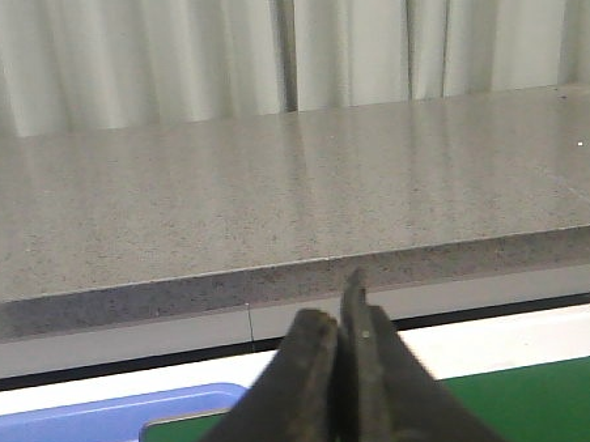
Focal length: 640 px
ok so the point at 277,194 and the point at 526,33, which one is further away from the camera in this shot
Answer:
The point at 526,33
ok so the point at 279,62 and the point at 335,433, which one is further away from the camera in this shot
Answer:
The point at 279,62
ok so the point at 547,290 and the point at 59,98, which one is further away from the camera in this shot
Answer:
The point at 59,98
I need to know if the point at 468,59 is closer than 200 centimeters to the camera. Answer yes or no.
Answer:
Yes
